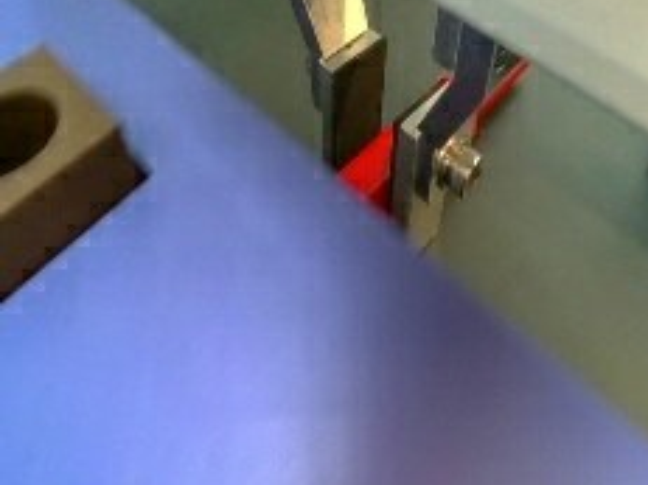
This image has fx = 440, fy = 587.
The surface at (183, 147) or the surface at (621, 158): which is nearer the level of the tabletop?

The surface at (621, 158)

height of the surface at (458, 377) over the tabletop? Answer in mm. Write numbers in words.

Fifty-three millimetres

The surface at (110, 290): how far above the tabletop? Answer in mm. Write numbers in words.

Fifty-three millimetres

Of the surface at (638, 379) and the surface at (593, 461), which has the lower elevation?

The surface at (638, 379)

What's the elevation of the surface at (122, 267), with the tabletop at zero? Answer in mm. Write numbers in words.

Fifty-three millimetres

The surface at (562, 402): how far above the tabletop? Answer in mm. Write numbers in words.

Fifty-three millimetres

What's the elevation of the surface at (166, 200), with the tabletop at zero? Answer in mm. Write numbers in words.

Fifty-three millimetres

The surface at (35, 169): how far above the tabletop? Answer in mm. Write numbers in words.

Sixty-three millimetres

